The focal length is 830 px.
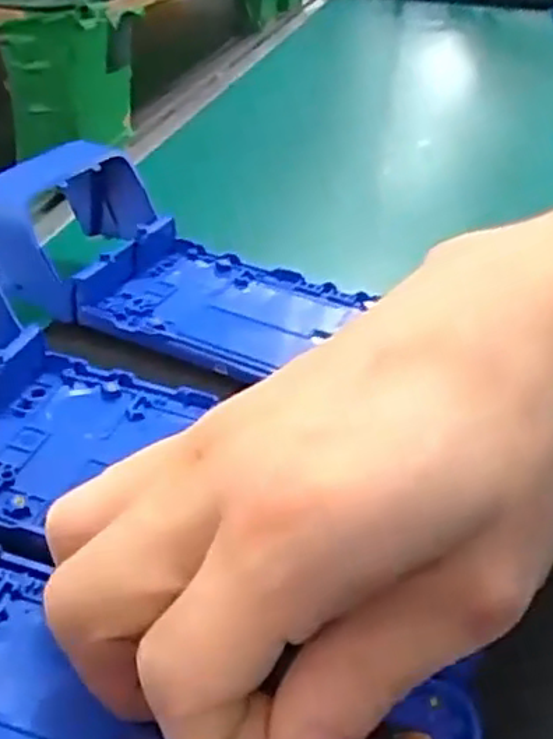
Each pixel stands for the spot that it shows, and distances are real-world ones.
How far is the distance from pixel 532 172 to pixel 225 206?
51.5 centimetres

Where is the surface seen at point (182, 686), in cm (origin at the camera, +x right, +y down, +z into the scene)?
(-1.8, 5.9, 15.9)

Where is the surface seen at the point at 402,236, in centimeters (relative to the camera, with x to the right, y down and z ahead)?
(16.9, -17.9, 110.9)

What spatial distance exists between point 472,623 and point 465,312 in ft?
0.22

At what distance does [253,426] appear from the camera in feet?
0.58

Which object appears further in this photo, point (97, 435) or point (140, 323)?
point (140, 323)

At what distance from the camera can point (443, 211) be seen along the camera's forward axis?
1.14m

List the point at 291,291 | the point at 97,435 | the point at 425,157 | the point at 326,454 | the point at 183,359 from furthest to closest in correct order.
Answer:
the point at 425,157 → the point at 291,291 → the point at 183,359 → the point at 97,435 → the point at 326,454

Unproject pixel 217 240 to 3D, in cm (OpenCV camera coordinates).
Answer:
(-6.6, -14.3, 90.5)

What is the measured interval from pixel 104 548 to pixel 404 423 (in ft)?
0.23

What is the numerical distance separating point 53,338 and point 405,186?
0.83m

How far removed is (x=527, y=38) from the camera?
1.14 metres

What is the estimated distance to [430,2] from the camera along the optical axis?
117.2 cm

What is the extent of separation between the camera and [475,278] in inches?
7.79

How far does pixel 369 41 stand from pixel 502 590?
0.95 metres

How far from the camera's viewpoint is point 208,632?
15.7 cm

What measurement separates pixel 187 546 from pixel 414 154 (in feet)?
3.18

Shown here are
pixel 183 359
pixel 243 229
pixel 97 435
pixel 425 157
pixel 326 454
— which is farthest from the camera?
pixel 425 157

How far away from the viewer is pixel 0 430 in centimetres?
26.5

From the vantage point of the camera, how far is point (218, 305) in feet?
1.15

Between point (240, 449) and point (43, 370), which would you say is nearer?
point (240, 449)

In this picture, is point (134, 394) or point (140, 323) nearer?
point (134, 394)

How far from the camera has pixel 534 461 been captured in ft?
0.57
